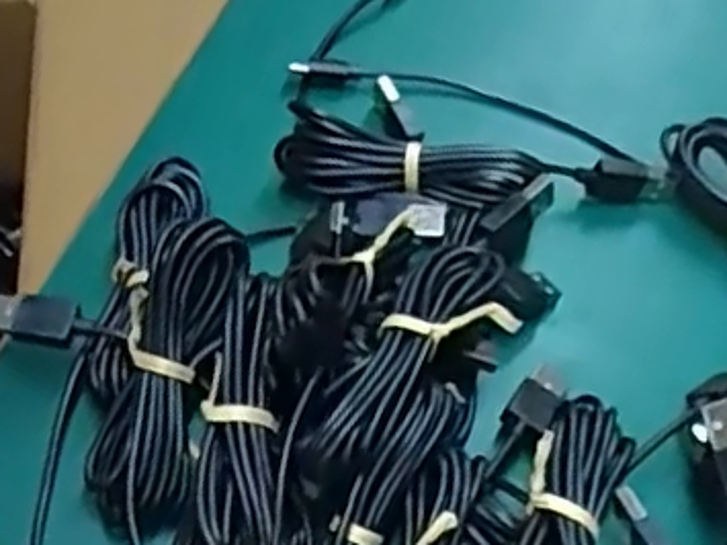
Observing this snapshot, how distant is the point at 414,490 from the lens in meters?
0.315

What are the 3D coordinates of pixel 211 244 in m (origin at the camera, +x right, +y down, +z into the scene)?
(-0.045, -0.008, 0.342)

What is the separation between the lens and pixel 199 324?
0.343 m

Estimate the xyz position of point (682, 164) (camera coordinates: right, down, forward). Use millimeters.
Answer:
(111, -37, 412)

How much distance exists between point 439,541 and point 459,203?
0.138m

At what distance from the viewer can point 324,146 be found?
0.396 metres

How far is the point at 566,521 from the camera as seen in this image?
0.318 m

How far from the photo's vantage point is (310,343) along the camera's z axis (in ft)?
0.982

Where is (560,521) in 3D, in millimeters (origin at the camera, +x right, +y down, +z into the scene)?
(54, 68, 318)

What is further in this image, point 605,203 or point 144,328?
point 605,203

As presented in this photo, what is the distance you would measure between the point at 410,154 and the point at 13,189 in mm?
657

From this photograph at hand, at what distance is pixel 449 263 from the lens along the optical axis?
0.340 meters

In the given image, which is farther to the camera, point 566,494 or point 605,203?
point 605,203

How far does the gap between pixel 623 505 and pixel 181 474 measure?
12.8cm

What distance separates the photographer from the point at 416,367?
1.029 ft

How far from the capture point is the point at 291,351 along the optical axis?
301mm

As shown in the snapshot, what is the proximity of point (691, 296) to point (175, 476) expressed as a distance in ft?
0.623

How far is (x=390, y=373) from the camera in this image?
31.1 centimetres

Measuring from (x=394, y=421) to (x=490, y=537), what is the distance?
0.157 feet

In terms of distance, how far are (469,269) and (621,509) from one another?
0.081 metres
